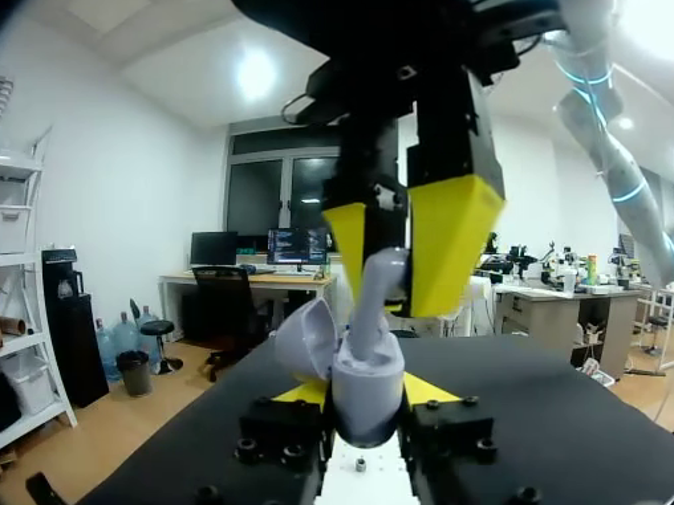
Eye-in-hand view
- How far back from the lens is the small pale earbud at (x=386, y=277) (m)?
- It's roughly 0.07 m from the lens.
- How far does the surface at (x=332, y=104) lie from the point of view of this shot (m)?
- Roughly 0.12 m.
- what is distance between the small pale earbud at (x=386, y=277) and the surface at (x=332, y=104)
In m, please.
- roughly 0.09 m
